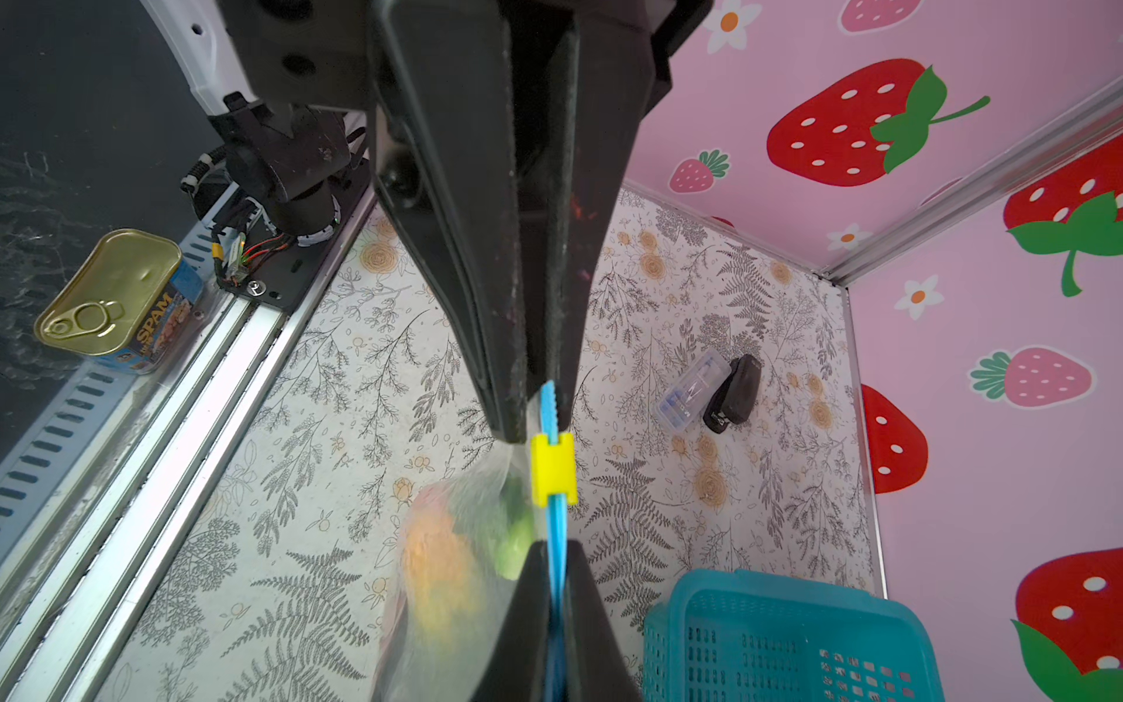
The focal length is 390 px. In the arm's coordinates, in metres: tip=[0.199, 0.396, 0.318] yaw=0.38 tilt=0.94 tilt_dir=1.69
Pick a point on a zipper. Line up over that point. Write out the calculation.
Zipper: at (556, 522)
Going straight down, the gripper lands at: (438, 543)
Offset right in the image ≈ -0.005 m, after correcting for the viewing angle (in raw pixels, the point is right of the landing spot)
Offset up in the image ≈ 0.009 m
Image right, in the arm's axes = (cos(yaw), sin(yaw)) = (cos(0.38), sin(0.38)) = (0.929, 0.371)
Image up, in the arm's axes = (-sin(yaw), cos(yaw)) = (-0.371, 0.929)
Move = offset right · image right + offset up · image up = -0.005 · (0.929, 0.371) + 0.009 · (-0.371, 0.929) = (-0.008, 0.007) m
Target = tip + move = (0.199, 0.396) + (-0.008, 0.007) = (0.191, 0.403) m
Distance to move = √((-0.008)² + 0.007²) = 0.011 m
Lined up already (within 0.02 m)? 0.011 < 0.02, so yes
